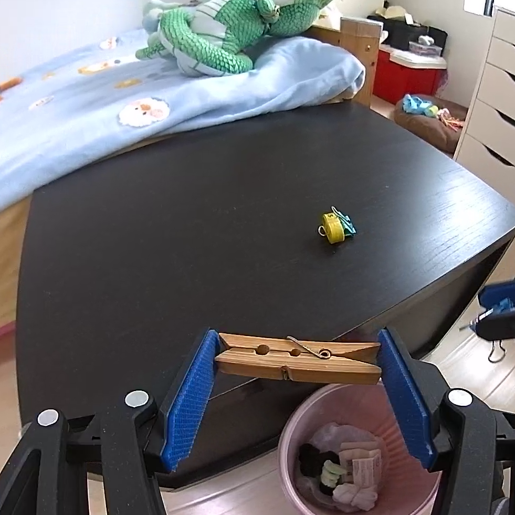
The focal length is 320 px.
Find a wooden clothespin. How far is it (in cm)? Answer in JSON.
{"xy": [290, 358], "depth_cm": 10.9}
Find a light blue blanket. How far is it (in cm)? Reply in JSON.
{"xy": [74, 123], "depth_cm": 40.5}
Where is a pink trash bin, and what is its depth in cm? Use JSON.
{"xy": [409, 488], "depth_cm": 34.8}
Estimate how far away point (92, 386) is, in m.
0.192
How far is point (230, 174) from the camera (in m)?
0.377
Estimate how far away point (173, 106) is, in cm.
44.4
